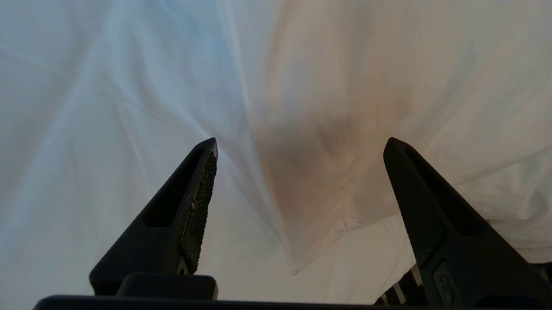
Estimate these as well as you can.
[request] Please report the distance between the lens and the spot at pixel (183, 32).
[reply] 187mm or so.
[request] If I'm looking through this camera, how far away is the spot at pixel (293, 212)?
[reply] Somewhere near 207mm.
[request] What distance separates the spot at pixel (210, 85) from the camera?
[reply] The camera is 192mm from the spot at pixel (210, 85).
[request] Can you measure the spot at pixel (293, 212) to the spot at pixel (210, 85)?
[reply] I'd say 109mm.
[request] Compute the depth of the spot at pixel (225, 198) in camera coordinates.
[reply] It's about 186mm away.
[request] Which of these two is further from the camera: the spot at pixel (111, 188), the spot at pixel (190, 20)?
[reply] the spot at pixel (190, 20)
